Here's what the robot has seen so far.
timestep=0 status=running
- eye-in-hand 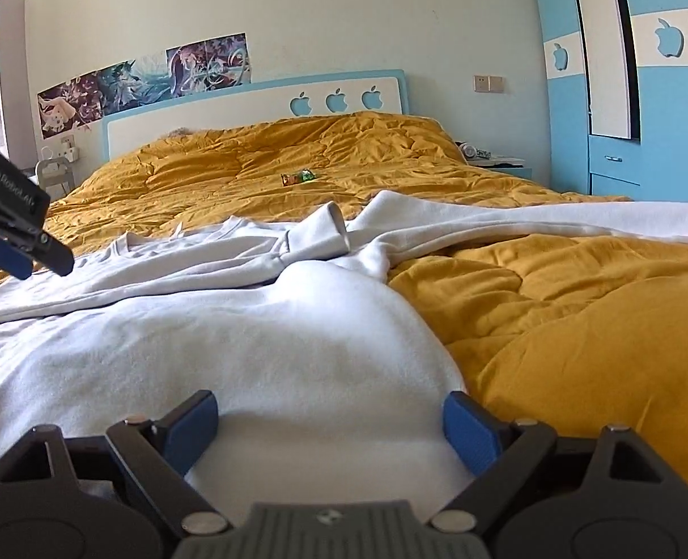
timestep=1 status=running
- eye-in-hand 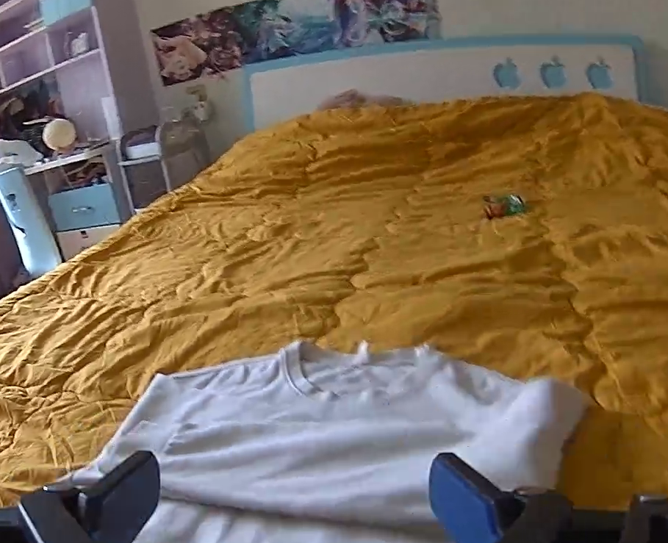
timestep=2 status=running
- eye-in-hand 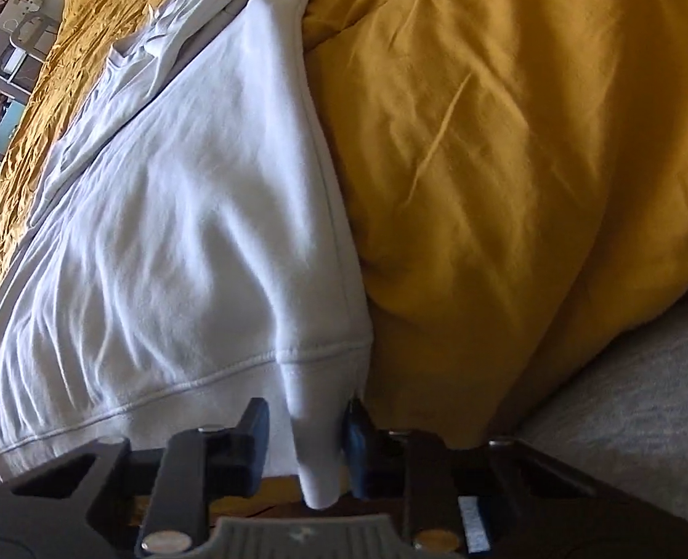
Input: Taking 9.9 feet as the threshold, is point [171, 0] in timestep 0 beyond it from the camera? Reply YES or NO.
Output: NO
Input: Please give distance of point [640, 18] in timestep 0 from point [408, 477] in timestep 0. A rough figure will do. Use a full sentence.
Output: The distance separating point [640, 18] in timestep 0 and point [408, 477] in timestep 0 is roughly 6 feet.
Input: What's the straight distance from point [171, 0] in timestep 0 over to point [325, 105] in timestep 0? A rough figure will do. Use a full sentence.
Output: In the real scene, point [171, 0] in timestep 0 and point [325, 105] in timestep 0 are separated by 3 feet, point to point.
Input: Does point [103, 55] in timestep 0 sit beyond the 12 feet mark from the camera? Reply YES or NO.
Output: NO
